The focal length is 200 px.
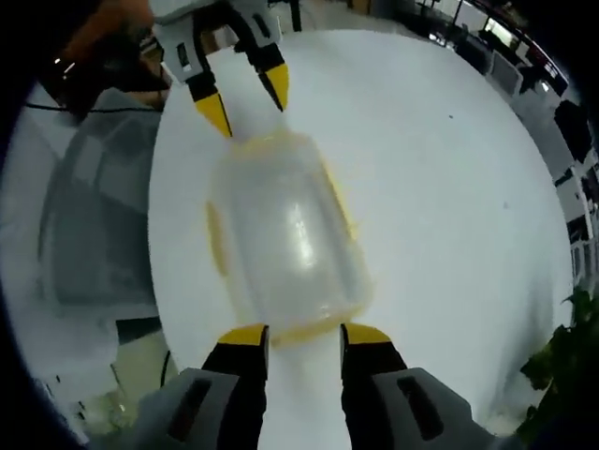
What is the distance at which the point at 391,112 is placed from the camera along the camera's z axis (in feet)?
0.888

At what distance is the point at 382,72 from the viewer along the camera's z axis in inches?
12.15

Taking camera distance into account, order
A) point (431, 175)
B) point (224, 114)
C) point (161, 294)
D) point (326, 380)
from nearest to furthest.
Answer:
point (224, 114), point (326, 380), point (161, 294), point (431, 175)

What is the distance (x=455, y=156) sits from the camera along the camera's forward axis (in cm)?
24.7

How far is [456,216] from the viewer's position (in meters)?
0.220

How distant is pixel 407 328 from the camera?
0.189 m

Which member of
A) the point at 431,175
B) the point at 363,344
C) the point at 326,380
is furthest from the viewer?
the point at 431,175

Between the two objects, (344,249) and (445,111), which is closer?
(344,249)

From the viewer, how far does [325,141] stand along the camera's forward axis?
0.836ft

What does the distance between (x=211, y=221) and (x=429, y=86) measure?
0.533 m

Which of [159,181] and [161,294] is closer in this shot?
[161,294]

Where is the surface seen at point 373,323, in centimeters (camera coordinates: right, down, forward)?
(8.0, 10.4, 19.4)

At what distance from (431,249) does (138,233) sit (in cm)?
42.7

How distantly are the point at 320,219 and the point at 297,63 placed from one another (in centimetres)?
37.0

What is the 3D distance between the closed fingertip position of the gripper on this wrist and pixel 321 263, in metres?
0.089

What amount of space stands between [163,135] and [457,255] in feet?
1.748

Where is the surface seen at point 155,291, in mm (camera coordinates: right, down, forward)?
(-202, 83, 209)

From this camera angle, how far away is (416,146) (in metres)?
0.251

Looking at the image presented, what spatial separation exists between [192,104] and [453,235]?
51.6cm

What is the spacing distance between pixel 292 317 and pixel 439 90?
56.2cm

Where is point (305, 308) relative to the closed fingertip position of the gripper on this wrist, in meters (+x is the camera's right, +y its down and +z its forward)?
(-0.008, 0.029, 0.074)

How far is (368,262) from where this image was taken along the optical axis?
0.212 metres

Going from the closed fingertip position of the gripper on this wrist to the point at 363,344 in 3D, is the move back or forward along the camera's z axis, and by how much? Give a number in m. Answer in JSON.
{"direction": "back", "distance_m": 0.048}

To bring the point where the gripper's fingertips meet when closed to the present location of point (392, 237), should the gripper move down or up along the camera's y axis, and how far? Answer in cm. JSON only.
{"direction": "up", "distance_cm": 4.7}

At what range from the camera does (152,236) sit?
0.753 feet

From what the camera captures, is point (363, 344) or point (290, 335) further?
point (290, 335)

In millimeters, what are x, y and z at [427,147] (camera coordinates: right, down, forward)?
(199, -133, 250)
